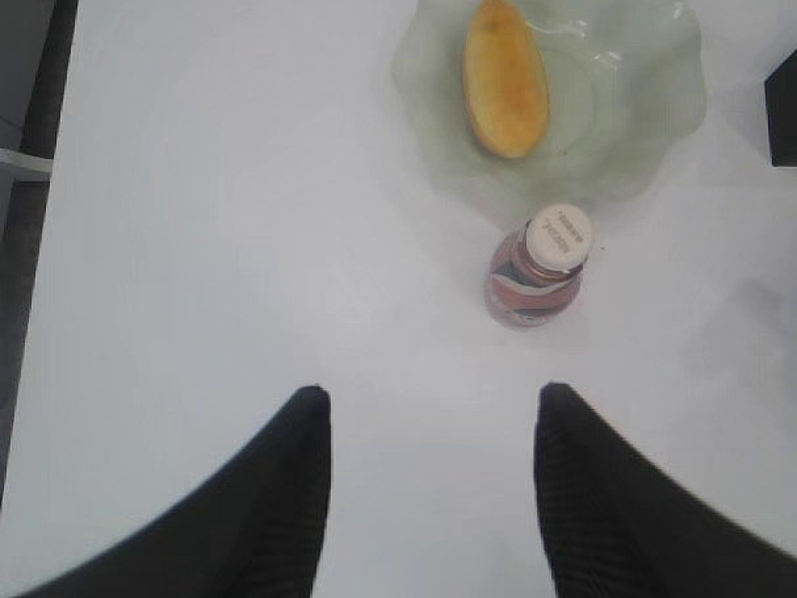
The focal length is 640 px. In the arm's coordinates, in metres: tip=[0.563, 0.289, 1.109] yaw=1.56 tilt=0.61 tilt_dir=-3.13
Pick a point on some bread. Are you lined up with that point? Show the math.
Bread: pixel (506, 92)
Where the gripper would land if it went straight down: (431, 421)
Error right in the picture ~ 0.049 m
Error up in the picture ~ 0.220 m
Picture right, in the arm's axes = (cos(yaw), sin(yaw)) = (cos(1.56), sin(1.56)) = (0.011, 1.000)
Picture up, in the arm's axes = (-sin(yaw), cos(yaw)) = (-1.000, 0.011)
Move = error right * picture right + error up * picture up = 0.049 * (0.011, 1.000) + 0.220 * (-1.000, 0.011) = (-0.219, 0.051) m
Target = tip + move = (0.563, 0.289) + (-0.219, 0.051) = (0.344, 0.340) m
Length of the move = sqrt((-0.219)**2 + 0.051**2) = 0.225 m
Lined up (within 0.02 m)? 0.225 >= 0.02, so no
